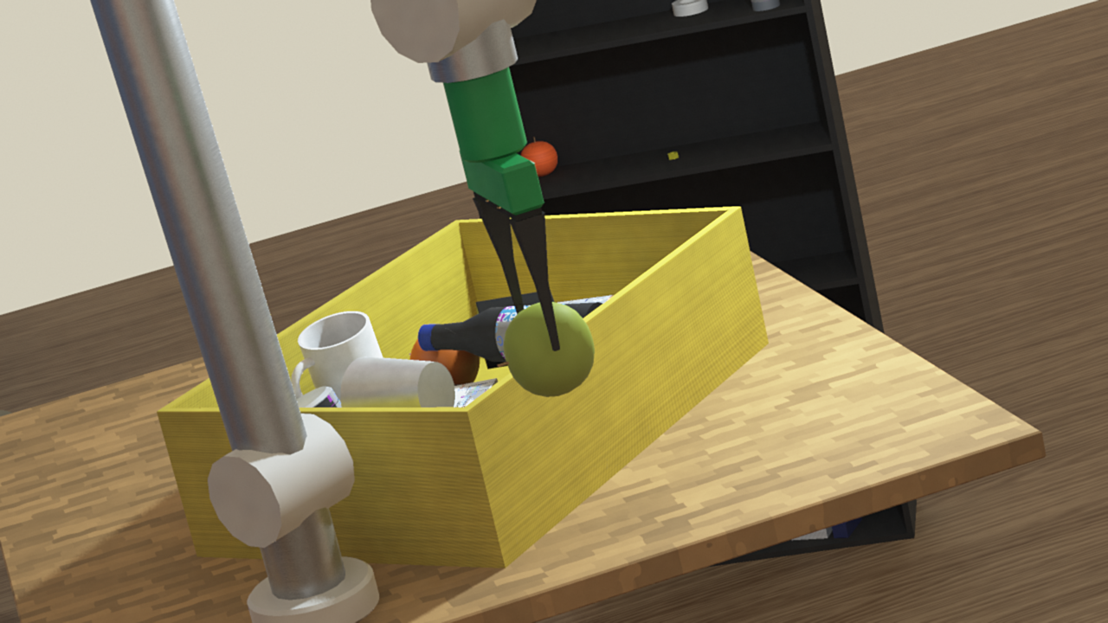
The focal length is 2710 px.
How distant is the cup at 396,384 from the spot at 286,416? (in m) Digits only.
0.21

How far is it from the spot at 116,542 over to the spot at 594,433? (in m) Digits only.
0.57

What's the camera depth reading for the cup at 396,384? (in m) Digits only.
2.78

